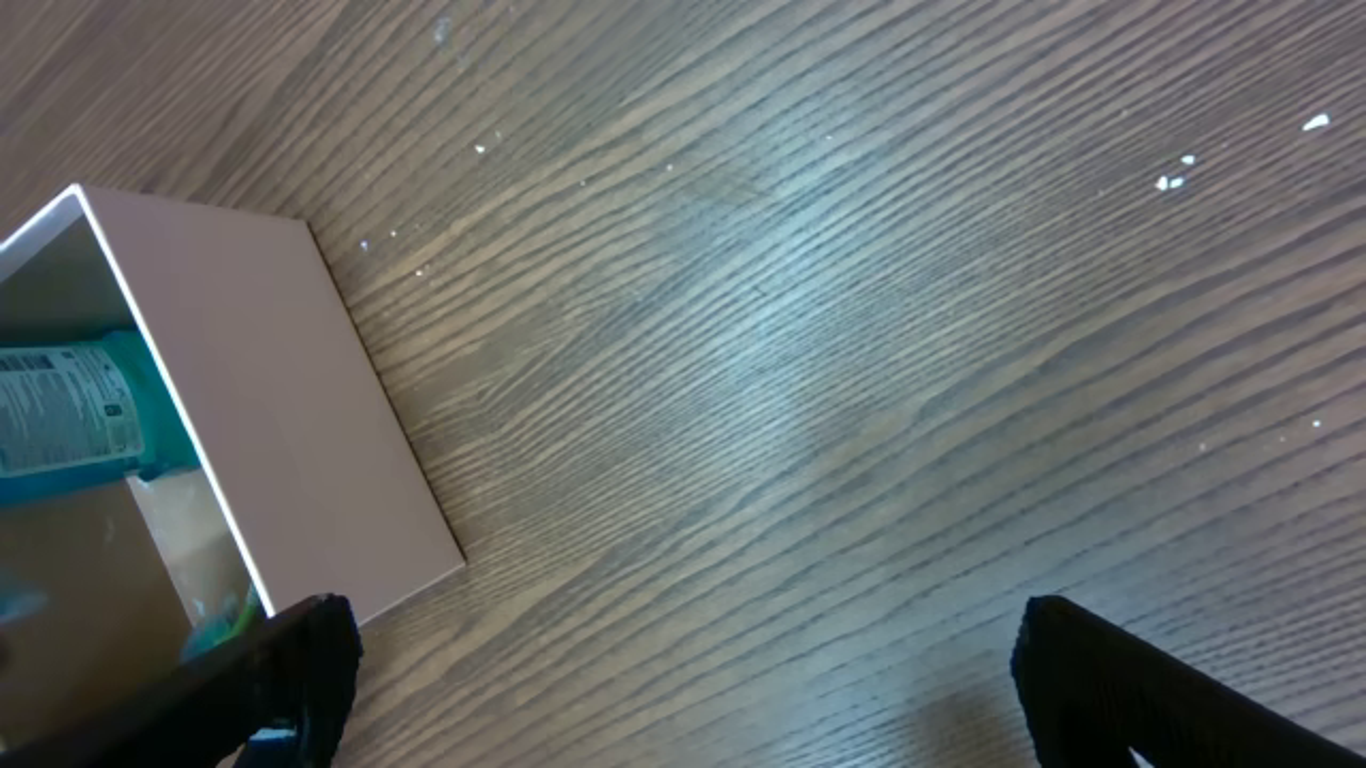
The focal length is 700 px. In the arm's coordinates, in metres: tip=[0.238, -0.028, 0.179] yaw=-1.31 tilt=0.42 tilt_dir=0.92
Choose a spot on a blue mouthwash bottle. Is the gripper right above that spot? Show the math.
Blue mouthwash bottle: at (92, 429)
Where the gripper would land: (805, 425)
Gap right in the image: about -0.307 m
Gap up in the image: about -0.009 m
Image right, in the arm's axes = (cos(yaw), sin(yaw)) = (cos(-1.31), sin(-1.31)) = (0.258, -0.966)
Image up, in the arm's axes = (-sin(yaw), cos(yaw)) = (0.966, 0.258)
Move = gap right * image right + gap up * image up = -0.307 * (0.258, -0.966) + (-0.009) * (0.966, 0.258) = (-0.088, 0.294) m
Target = tip + move = (0.238, -0.028) + (-0.088, 0.294) = (0.150, 0.266) m
Distance to move = sqrt((-0.088)^2 + 0.294^2) = 0.307 m
Lined up (within 0.02 m)? 0.307 >= 0.02, so no
